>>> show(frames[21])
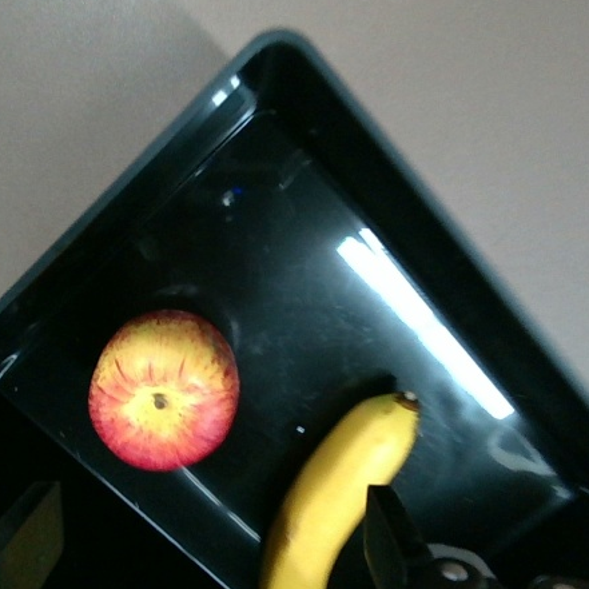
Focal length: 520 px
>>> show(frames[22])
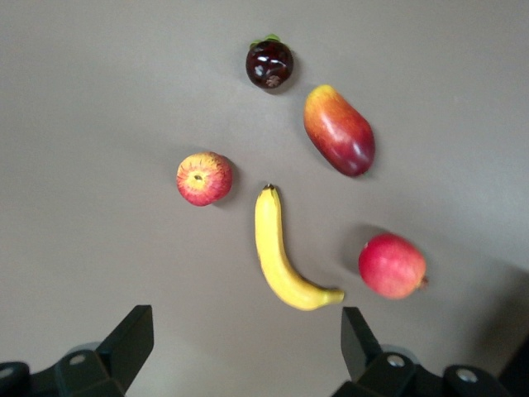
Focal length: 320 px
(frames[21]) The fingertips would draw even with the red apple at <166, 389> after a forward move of 5.9 cm.
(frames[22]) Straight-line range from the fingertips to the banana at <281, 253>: 28.3 cm.
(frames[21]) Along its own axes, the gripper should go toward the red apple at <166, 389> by 2.4 cm to the left and 2.8 cm up.
